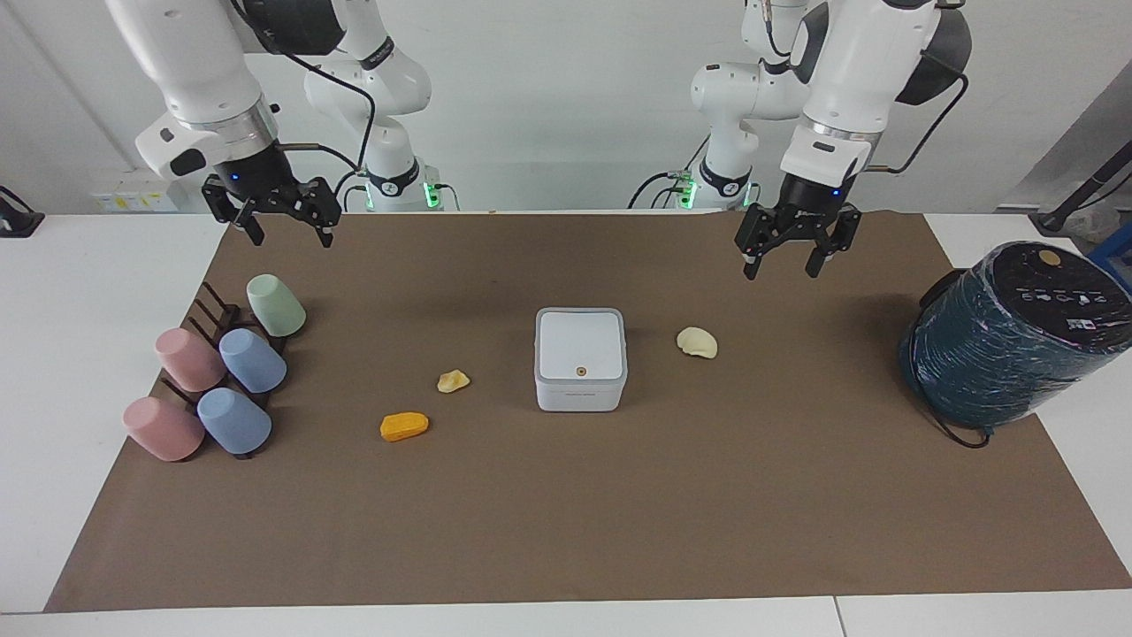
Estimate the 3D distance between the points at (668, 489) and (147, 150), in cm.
80.5
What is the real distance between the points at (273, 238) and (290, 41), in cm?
73.1
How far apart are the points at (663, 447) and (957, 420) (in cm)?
52.0
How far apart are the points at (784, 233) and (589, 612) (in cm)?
58.4
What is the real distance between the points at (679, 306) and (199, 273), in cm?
98.6
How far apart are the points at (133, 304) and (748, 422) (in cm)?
119.1
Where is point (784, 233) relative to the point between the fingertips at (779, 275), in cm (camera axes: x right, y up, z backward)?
-1.9, 4.7, 6.6
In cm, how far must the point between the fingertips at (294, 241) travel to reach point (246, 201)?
9.4
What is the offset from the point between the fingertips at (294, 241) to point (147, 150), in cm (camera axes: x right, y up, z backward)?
-4.7, 6.1, 19.4
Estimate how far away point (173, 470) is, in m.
0.88
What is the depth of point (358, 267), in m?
1.14
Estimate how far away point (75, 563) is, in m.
0.80
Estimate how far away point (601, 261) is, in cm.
116.9
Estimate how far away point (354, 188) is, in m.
1.38
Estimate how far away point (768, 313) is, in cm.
108.4
